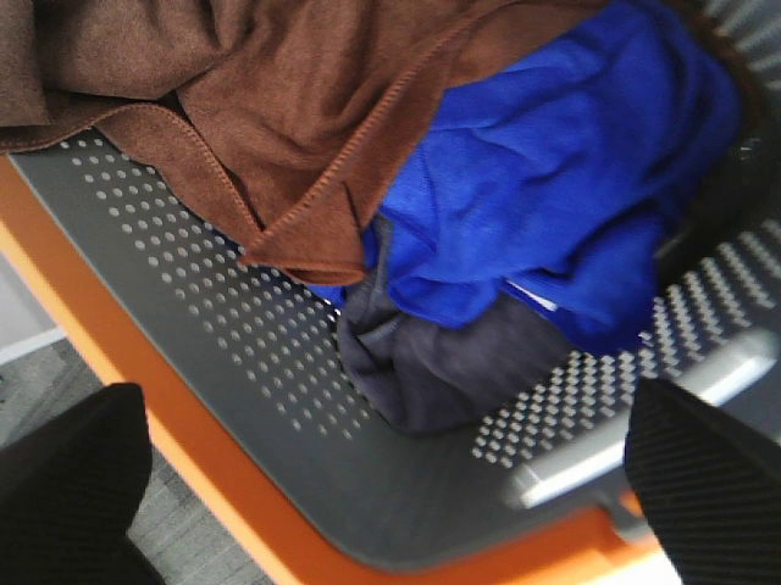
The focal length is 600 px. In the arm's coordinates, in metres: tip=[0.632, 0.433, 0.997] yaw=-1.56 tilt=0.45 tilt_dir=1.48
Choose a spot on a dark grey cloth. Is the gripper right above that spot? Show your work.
Dark grey cloth: at (439, 367)
Where the gripper would land: (550, 226)
Error right in the picture ≈ -0.049 m
Error up in the picture ≈ -0.082 m
Picture right, in the arm's axes = (cos(yaw), sin(yaw)) = (cos(-1.56), sin(-1.56)) = (0.011, -1.000)
Picture up, in the arm's axes = (-sin(yaw), cos(yaw)) = (1.000, 0.011)
Move = error right × picture right + error up × picture up = -0.049 × (0.011, -1.000) + (-0.082) × (1.000, 0.011) = (-0.083, 0.048) m
New position = tip + move = (0.632, 0.433) + (-0.083, 0.048) = (0.549, 0.481) m
Length of the move = √((-0.083)² + 0.048²) = 0.096 m
Lined up (within 0.02 m)? 0.096 ≥ 0.02, so no
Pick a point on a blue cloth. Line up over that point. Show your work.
Blue cloth: at (549, 183)
Where the gripper would land: (550, 226)
Error right in the picture ≈ -0.003 m
Error up in the picture ≈ 0.020 m
Picture right, in the arm's axes = (cos(yaw), sin(yaw)) = (cos(-1.56), sin(-1.56)) = (0.011, -1.000)
Picture up, in the arm's axes = (-sin(yaw), cos(yaw)) = (1.000, 0.011)
Move = error right × picture right + error up × picture up = -0.003 × (0.011, -1.000) + 0.020 × (1.000, 0.011) = (0.020, 0.003) m
New position = tip + move = (0.632, 0.433) + (0.020, 0.003) = (0.652, 0.436) m
Length of the move = √(0.020² + 0.003²) = 0.02022 m
Lined up already (within 0.02 m)? 0.02022 ≥ 0.02, so no
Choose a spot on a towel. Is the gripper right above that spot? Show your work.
Towel: at (282, 99)
Where the gripper would land: (550, 226)
Error right in the picture ≈ -0.134 m
Error up in the picture ≈ 0.052 m
Picture right, in the arm's axes = (cos(yaw), sin(yaw)) = (cos(-1.56), sin(-1.56)) = (0.011, -1.000)
Picture up, in the arm's axes = (-sin(yaw), cos(yaw)) = (1.000, 0.011)
Move = error right × picture right + error up × picture up = -0.134 × (0.011, -1.000) + 0.052 × (1.000, 0.011) = (0.051, 0.135) m
New position = tip + move = (0.632, 0.433) + (0.051, 0.135) = (0.683, 0.568) m
Length of the move = √(0.051² + 0.135²) = 0.144 m
Lined up (within 0.02 m)? 0.144 ≥ 0.02, so no
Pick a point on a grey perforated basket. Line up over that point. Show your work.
Grey perforated basket: at (221, 317)
Where the gripper would land: (550, 226)
Error right in the picture ≈ -0.144 m
Error up in the picture ≈ -0.050 m
Picture right, in the arm's axes = (cos(yaw), sin(yaw)) = (cos(-1.56), sin(-1.56)) = (0.011, -1.000)
Picture up, in the arm's axes = (-sin(yaw), cos(yaw)) = (1.000, 0.011)
Move = error right × picture right + error up × picture up = -0.144 × (0.011, -1.000) + (-0.050) × (1.000, 0.011) = (-0.052, 0.143) m
New position = tip + move = (0.632, 0.433) + (-0.052, 0.143) = (0.580, 0.576) m
Length of the move = √((-0.052)² + 0.143²) = 0.152 m
Lined up already (within 0.02 m)? 0.152 ≥ 0.02, so no
